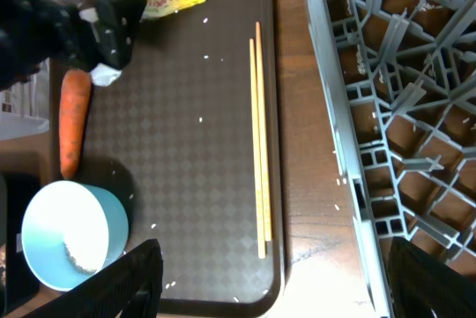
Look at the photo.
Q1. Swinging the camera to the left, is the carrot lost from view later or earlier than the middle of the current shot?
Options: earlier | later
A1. later

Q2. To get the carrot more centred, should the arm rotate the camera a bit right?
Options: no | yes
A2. no

